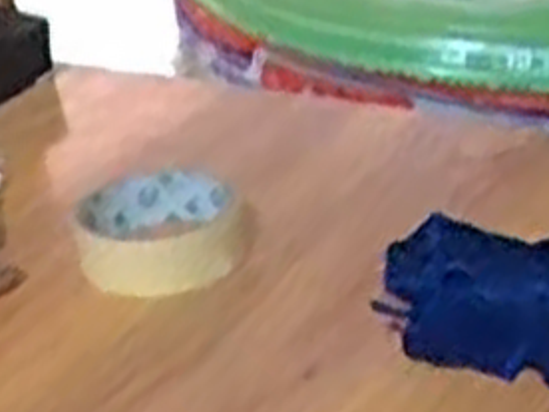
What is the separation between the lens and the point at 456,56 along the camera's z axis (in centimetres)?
102.7

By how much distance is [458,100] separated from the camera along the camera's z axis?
1032 mm

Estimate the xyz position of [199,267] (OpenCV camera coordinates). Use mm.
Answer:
(-36, 30, 752)

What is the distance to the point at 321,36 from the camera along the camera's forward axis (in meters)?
1.073

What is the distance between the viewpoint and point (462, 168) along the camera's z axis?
2.705 feet

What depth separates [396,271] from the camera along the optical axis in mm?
694

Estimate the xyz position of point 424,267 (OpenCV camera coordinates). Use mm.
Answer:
(68, 28, 679)

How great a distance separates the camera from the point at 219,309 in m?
0.732

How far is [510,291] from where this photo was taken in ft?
2.162

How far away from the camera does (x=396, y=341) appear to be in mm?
671

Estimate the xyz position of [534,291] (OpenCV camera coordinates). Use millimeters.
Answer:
(113, 37, 653)

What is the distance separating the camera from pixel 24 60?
99.6 cm
